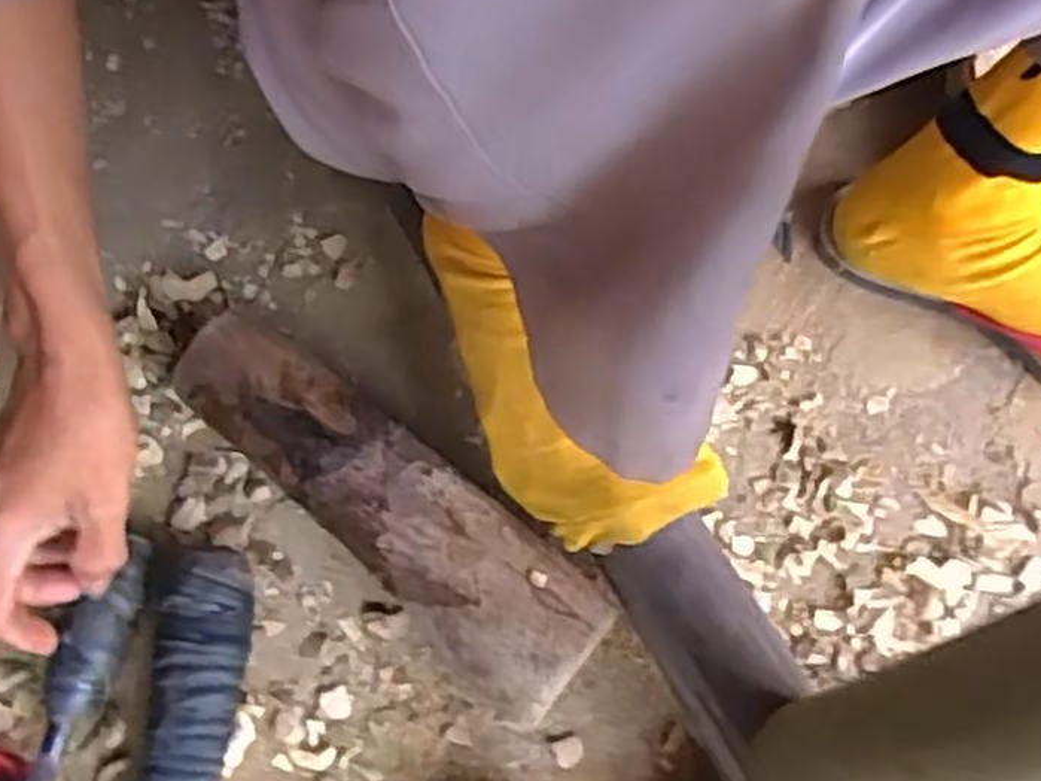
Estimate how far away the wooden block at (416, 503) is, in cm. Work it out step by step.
Edge pixels: (182, 351), (578, 673)
Real span ≈ 26.3 cm
Apparent span = √((578 - 182)² + (673 - 351)²) = 510 px
Focal length ≈ 1030 px
Depth = focal length · real span / apparent span = 1030 · 26.3 / 510 = 53.1 cm
